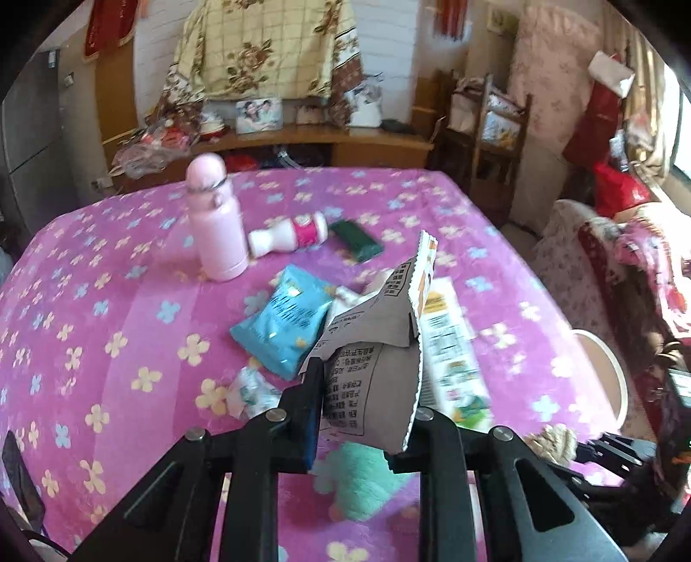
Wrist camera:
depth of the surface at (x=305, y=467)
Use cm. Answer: Roughly 6.4 cm.
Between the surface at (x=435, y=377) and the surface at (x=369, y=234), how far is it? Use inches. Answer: Roughly 10.9 in.
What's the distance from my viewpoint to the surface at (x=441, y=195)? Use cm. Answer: Roughly 60.5 cm.
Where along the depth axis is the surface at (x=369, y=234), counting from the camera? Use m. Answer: Roughly 0.410 m.
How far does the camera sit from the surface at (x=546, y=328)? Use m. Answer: Roughly 0.323 m.
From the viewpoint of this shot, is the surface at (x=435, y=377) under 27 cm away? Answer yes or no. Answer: Yes.
